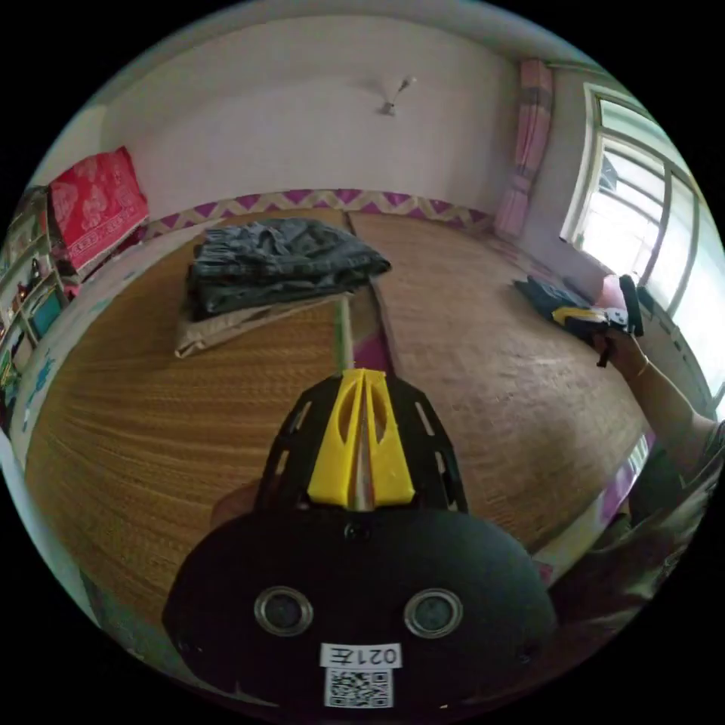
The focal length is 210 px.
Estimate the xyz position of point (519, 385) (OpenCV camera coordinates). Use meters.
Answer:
(0.378, 0.038, 0.452)

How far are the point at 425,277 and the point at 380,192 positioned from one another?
1725 mm

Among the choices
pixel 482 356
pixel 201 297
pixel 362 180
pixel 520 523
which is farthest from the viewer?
pixel 362 180

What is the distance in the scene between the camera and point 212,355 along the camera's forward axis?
15.29 inches

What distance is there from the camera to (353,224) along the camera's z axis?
1309 mm

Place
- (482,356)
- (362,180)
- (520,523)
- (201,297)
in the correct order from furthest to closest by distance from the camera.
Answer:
(362,180) → (482,356) → (201,297) → (520,523)

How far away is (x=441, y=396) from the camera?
0.40 m

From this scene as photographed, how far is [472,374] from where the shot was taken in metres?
0.46

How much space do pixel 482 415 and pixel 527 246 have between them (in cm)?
250.5

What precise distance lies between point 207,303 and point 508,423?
26.39 inches

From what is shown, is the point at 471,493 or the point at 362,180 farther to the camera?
the point at 362,180

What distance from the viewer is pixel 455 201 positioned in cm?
184.5

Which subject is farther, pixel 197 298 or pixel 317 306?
pixel 317 306

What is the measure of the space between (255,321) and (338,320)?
0.641 feet

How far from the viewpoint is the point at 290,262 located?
410 mm

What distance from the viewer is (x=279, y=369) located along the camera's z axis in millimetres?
386

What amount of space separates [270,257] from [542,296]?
1.20 metres

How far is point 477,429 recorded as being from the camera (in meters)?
0.36

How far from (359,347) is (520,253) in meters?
2.35

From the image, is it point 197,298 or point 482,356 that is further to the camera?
point 482,356

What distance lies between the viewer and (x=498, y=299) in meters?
0.76

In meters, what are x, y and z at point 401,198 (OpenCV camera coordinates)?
(0.360, -1.786, 1.802)

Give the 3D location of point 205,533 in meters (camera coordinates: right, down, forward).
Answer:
(-0.226, 0.228, 0.192)
